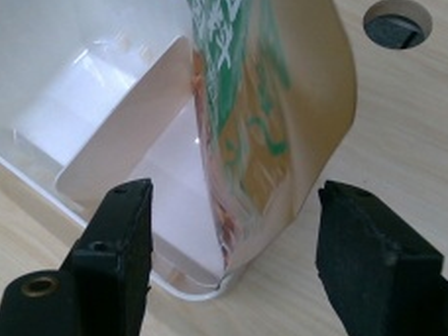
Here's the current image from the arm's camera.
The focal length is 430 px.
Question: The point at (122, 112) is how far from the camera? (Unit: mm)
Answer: It's 263 mm away.

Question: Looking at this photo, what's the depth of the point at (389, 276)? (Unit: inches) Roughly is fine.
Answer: Estimated at 3 in.

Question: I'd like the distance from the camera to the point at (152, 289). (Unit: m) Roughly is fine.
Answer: About 0.28 m.

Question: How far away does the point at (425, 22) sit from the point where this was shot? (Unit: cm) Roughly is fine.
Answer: 34 cm from the camera.

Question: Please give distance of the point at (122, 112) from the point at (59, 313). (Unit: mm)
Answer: Best guess: 214 mm.

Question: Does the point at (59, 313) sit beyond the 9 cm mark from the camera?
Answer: no

